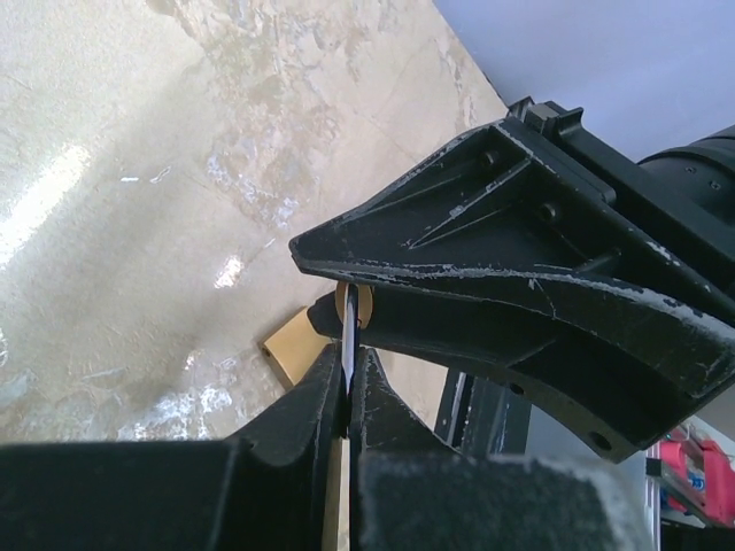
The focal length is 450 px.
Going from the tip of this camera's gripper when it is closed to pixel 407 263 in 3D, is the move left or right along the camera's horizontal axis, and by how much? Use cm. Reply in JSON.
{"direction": "right", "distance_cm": 1.8}

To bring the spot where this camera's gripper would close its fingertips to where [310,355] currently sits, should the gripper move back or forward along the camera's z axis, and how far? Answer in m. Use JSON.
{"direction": "back", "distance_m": 0.021}

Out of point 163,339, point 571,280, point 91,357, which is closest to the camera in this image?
point 571,280

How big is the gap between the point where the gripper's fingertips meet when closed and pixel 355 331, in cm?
1.4

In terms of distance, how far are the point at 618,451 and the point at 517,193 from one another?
90 millimetres

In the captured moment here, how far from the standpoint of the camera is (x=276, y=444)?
73 mm

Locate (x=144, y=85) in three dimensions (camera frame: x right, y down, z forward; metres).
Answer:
(-0.146, -0.123, 0.281)

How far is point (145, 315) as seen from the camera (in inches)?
10.30

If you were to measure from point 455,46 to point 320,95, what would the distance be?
0.26m

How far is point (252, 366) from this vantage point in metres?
0.30

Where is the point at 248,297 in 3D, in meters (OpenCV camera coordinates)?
(-0.087, 0.013, 0.310)

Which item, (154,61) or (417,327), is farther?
(154,61)

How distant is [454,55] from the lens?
55.4cm

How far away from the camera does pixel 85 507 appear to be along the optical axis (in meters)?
0.03

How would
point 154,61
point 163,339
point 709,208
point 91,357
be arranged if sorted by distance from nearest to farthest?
point 709,208
point 91,357
point 163,339
point 154,61

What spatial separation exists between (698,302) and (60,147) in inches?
11.72

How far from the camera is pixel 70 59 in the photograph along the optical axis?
0.835 feet

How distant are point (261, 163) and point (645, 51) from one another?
543mm

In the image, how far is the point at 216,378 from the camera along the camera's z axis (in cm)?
28.5

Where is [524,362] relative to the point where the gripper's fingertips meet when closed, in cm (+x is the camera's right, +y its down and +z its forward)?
(5.9, 0.4, 0.2)

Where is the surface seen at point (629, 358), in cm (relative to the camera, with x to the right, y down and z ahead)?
(7.8, 2.4, 13.5)

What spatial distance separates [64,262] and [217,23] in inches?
8.09

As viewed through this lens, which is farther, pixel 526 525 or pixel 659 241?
pixel 659 241

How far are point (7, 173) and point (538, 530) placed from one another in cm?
28.8

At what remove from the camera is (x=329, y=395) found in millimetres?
102

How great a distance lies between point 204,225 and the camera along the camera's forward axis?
296 mm
